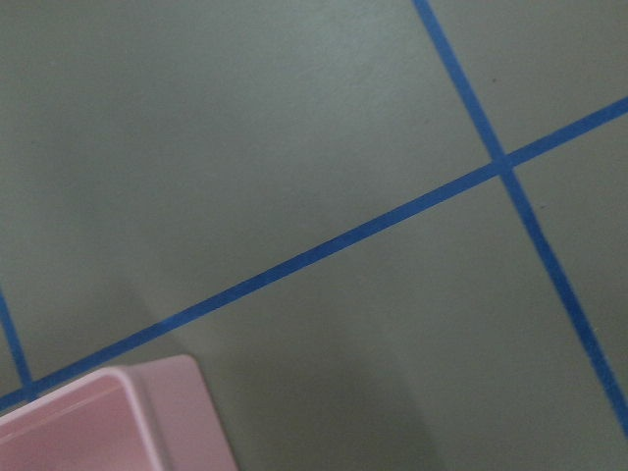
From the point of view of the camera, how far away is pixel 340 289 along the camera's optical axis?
0.328 m

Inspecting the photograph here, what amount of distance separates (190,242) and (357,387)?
16.4cm

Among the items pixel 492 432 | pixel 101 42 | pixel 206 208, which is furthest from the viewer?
pixel 101 42

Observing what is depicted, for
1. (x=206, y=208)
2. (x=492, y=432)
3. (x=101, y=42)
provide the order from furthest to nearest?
1. (x=101, y=42)
2. (x=206, y=208)
3. (x=492, y=432)

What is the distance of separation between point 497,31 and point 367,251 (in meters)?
0.184

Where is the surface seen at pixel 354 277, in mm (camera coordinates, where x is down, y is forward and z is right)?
(31, 327, 29)

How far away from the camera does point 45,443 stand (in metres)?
0.350

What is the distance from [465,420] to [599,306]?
0.118m

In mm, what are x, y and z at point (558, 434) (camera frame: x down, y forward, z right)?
(133, 300, 163)

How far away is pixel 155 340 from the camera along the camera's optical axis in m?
0.345

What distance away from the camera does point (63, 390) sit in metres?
0.243

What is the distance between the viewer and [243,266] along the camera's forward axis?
0.340 metres

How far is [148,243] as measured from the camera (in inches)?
13.86

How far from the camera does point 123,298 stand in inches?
13.85

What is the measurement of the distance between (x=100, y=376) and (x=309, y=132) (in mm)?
212

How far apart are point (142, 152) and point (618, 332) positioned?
1.204 ft

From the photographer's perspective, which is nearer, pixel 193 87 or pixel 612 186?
pixel 612 186

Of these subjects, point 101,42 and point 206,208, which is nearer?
point 206,208

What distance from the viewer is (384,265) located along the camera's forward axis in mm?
325

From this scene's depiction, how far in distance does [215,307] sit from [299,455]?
0.123m

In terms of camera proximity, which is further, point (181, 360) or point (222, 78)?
point (222, 78)

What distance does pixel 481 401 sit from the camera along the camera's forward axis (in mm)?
309

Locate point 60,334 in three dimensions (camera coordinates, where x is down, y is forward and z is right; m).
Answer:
(0.079, 0.357, -0.201)
